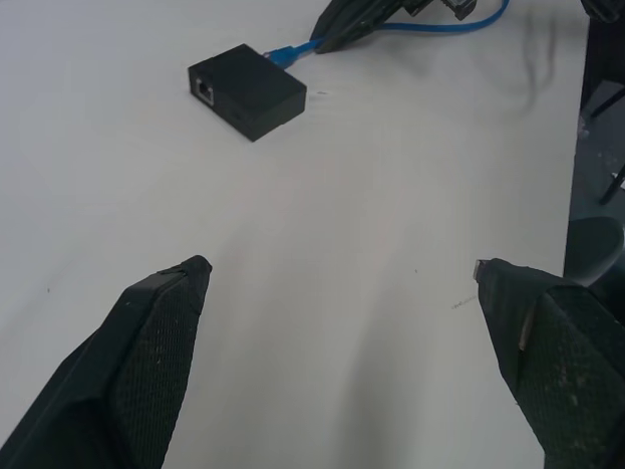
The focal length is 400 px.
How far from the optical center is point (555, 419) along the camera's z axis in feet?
0.226

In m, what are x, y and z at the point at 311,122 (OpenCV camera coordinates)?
(-0.001, -0.064, 0.226)

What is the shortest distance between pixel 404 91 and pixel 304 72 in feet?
0.215

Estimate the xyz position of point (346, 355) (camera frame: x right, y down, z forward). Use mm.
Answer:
(13, 46, 152)

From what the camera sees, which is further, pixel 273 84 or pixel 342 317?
pixel 273 84

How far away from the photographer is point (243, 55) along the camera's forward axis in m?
0.237

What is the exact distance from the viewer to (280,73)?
0.233 m

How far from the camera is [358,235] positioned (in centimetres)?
18.5

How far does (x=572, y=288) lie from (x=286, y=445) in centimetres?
9.9

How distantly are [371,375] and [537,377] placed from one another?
8.2 centimetres

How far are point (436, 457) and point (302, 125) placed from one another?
6.77 inches

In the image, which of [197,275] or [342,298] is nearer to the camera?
[197,275]

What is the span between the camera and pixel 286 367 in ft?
0.473

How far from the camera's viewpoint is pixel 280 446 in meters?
0.128

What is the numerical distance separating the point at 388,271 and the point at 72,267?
5.19 inches

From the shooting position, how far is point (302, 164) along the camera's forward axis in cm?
20.5

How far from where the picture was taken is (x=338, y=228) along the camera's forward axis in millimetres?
185

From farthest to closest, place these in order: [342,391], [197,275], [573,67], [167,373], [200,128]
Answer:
[573,67], [200,128], [342,391], [197,275], [167,373]

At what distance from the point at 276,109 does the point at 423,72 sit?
0.117 metres

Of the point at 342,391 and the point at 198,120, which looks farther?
the point at 198,120

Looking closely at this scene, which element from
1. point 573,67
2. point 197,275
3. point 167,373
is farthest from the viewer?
point 573,67

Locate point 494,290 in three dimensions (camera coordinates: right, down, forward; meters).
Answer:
(0.043, 0.013, 0.094)

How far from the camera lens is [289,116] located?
0.228 meters
